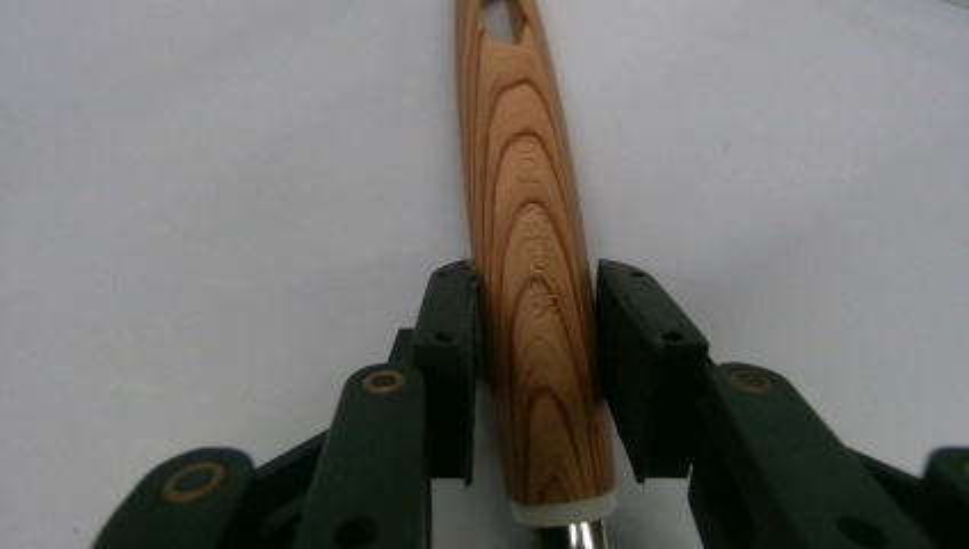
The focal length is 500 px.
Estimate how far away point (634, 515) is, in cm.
9.8
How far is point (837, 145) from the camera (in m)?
0.113
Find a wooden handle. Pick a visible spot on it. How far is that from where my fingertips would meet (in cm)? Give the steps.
Where the fingertips would meet: pixel (527, 307), depth ≈ 11.4 cm
Wooden handle: pixel (519, 177), depth ≈ 8.6 cm
Ahead = object depth - fingertip depth = 8.6 - 11.4 = -2.8 cm
Right of the fingertips ≈ -0.3 cm
Down from the fingertips ≈ -2.4 cm
Straight-line distance = sqrt(ahead^2 + right^2 + down^2) = sqrt((-2.8)^2 + (-0.3)^2 + (-2.4)^2) = 3.7 cm
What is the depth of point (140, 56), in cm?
11.8
